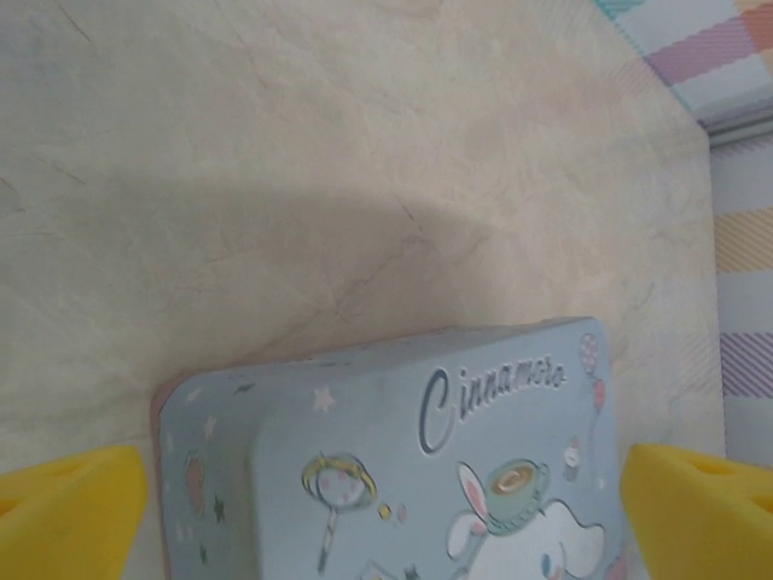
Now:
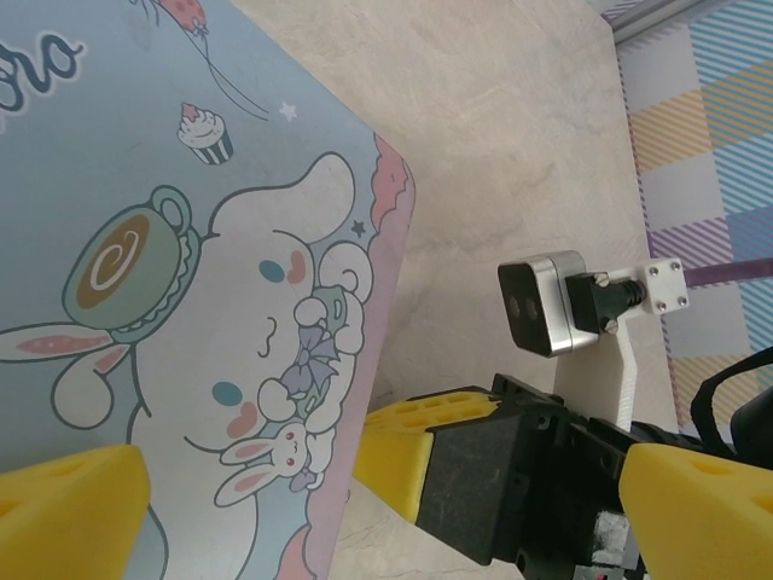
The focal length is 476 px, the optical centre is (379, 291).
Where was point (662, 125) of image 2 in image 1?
[745, 232]
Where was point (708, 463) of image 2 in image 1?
on the gripper
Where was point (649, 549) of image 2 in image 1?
on the gripper
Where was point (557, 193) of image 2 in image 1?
[654, 312]
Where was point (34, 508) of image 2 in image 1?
on the gripper
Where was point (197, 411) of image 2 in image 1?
out of view
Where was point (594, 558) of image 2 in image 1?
out of view
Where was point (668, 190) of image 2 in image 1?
[743, 296]
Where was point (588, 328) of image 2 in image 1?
hidden
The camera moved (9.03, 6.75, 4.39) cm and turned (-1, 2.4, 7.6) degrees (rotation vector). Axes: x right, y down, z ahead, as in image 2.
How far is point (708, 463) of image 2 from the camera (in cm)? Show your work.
Match in image 1: it moves with the camera, so can't triangulate
Estimated depth ≈ 8.0 cm
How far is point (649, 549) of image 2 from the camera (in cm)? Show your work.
Match in image 1: it moves with the camera, so can't triangulate
Estimated depth ≈ 8.5 cm
